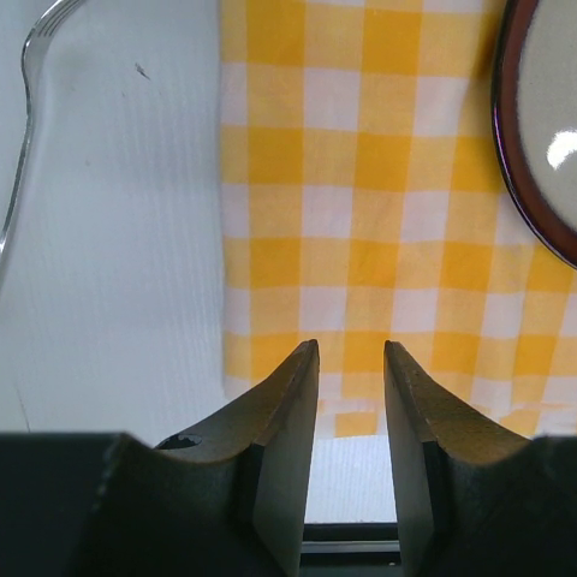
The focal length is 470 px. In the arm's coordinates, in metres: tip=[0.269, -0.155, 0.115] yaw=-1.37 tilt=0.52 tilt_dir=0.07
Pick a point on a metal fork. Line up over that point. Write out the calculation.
Metal fork: pixel (46, 27)
Spot straight below the gripper: (336, 262)
Offset right in the picture ~ -0.119 m
Offset up in the picture ~ 0.105 m
Picture right, in the arm's axes = (cos(yaw), sin(yaw)) = (cos(-1.37), sin(-1.37)) = (0.199, -0.980)
Picture up, in the arm's axes = (-sin(yaw), cos(yaw)) = (0.980, 0.199)
Move = offset right * picture right + offset up * picture up = -0.119 * (0.199, -0.980) + 0.105 * (0.980, 0.199) = (0.079, 0.138) m
Target = tip + move = (0.269, -0.155) + (0.079, 0.138) = (0.348, -0.017) m
Length of the move = sqrt(0.079**2 + 0.138**2) = 0.159 m
Lined up before the move (within 0.02 m)? 0.159 >= 0.02, so no
